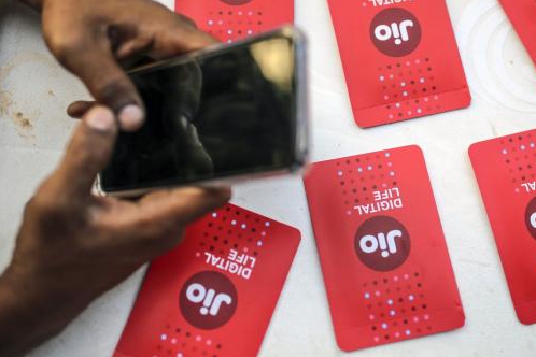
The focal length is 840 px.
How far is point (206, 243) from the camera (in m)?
0.524
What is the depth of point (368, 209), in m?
0.529
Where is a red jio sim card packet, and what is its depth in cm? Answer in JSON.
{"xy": [382, 248], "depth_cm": 52.4}
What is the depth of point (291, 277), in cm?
52.1
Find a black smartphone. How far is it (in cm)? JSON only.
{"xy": [215, 116], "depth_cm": 45.7}
